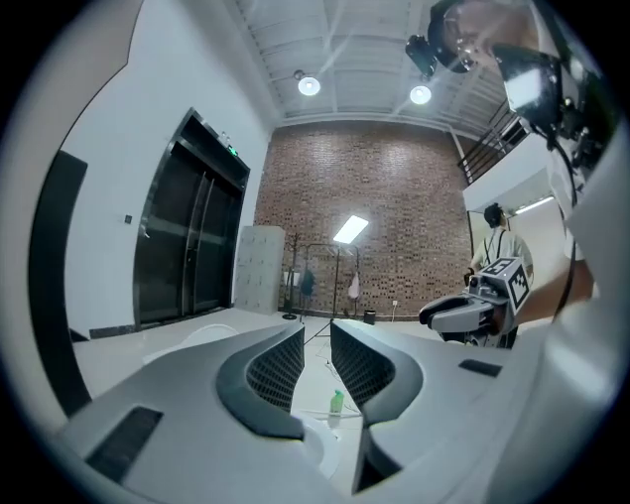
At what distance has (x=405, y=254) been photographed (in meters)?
2.855

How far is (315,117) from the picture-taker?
3.586 metres

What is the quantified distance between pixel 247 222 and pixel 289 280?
171.0cm

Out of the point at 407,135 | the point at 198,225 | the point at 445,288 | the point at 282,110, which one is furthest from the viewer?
the point at 282,110

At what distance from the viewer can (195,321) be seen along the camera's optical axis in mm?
1907

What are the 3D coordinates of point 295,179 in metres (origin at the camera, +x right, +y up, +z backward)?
(-0.498, 1.816, -3.495)

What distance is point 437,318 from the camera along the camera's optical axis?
165 millimetres

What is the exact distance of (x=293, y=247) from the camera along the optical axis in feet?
10.815

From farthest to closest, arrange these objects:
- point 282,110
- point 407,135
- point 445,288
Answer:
point 282,110, point 407,135, point 445,288

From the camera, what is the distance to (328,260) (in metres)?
3.123

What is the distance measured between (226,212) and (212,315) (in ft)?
6.736

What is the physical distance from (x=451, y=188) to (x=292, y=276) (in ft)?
14.414

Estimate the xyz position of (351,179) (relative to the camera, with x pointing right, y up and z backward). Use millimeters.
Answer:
(856, 1710, -3245)

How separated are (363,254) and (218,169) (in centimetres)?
324.9

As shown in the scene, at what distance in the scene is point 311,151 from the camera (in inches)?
139.03

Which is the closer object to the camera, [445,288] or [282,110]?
[445,288]

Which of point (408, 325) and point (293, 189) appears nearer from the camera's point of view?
point (408, 325)

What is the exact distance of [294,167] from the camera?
139.72 inches

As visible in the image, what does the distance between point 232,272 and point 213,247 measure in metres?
0.641

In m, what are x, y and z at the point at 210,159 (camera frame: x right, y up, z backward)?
(-1.888, 1.664, -2.135)

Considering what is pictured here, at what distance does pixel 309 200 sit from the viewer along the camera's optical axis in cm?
336.0

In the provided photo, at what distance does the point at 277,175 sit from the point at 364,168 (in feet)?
7.252

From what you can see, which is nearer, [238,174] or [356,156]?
[238,174]
